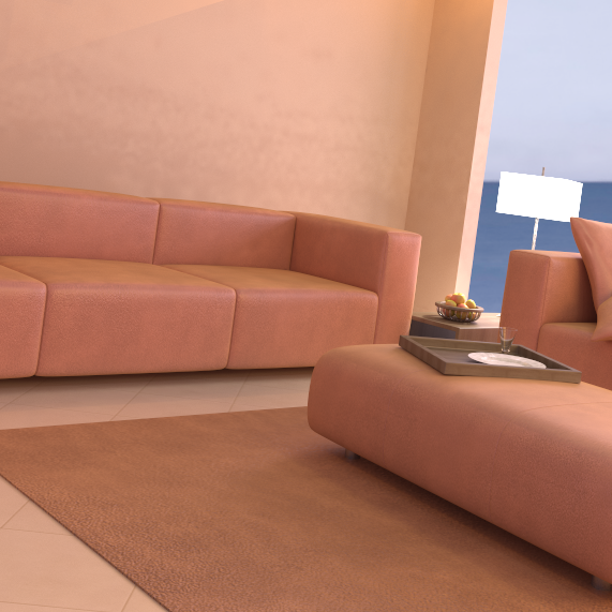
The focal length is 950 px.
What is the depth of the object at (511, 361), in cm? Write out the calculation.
Opposite edges: (468, 357), (542, 362)
Real span ≈ 22.6 cm
Span in the image = √((542 - 468)² + (362 - 357)²) = 74 px
Distance = focal length × real span / span in the image = 950 × 22.6 / 74 = 290.1 cm
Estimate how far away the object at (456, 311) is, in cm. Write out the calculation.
Opposite edges: (435, 304), (483, 313)
Real span ≈ 23.4 cm
Span in the image = √((483 - 435)² + (313 - 304)²) = 49 px
Distance = focal length × real span / span in the image = 950 × 23.4 / 49 = 453.7 cm
